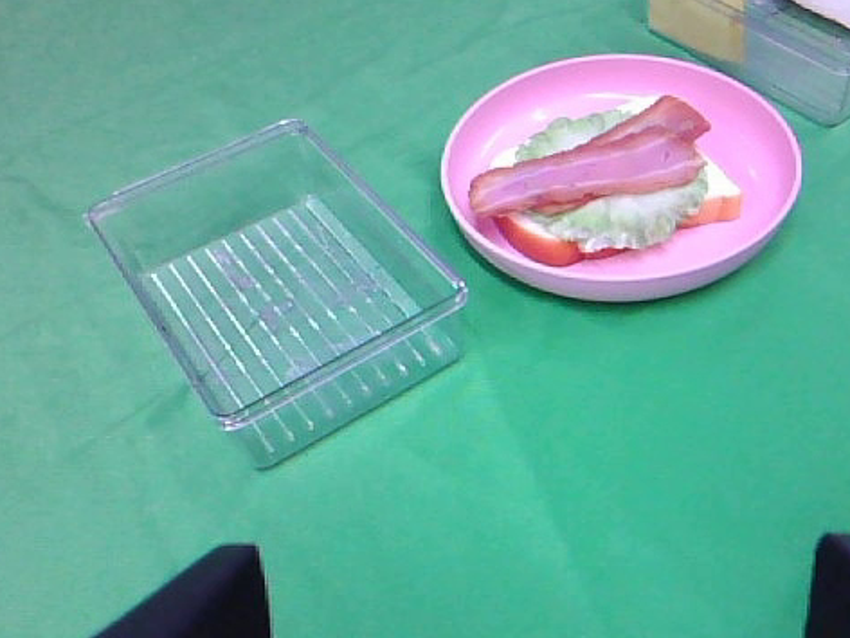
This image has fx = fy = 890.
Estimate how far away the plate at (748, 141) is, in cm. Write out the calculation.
Physical size ≈ 20.7 cm
Opposite edges: (442, 177), (800, 177)
Apparent size = 800 - 442 = 358 px
Distance = focal length * physical size / apparent size = 890 * 20.7 / 358 = 51.5 cm
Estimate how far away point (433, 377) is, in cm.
46.4
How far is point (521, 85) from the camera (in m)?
0.576
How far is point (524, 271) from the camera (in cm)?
47.7
